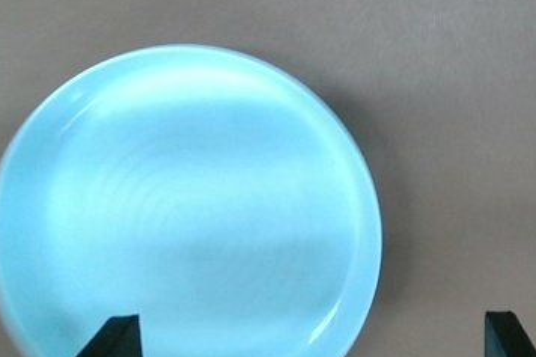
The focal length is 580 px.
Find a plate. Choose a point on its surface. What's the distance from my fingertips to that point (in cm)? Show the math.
Where the fingertips would meet: pixel (313, 324), depth ~ 16.4 cm
Plate: pixel (182, 189), depth ~ 28.2 cm
Ahead = object depth - fingertip depth = 28.2 - 16.4 = 11.8 cm
Right of the fingertips ~ -7.1 cm
Down from the fingertips ~ -2.3 cm
Distance = sqrt(ahead**2 + right**2 + down**2) = sqrt(11.8**2 + (-7.1)**2 + (-2.3)**2) = 14.0 cm
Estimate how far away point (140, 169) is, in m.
0.281
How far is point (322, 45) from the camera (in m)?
0.281
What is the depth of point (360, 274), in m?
0.280
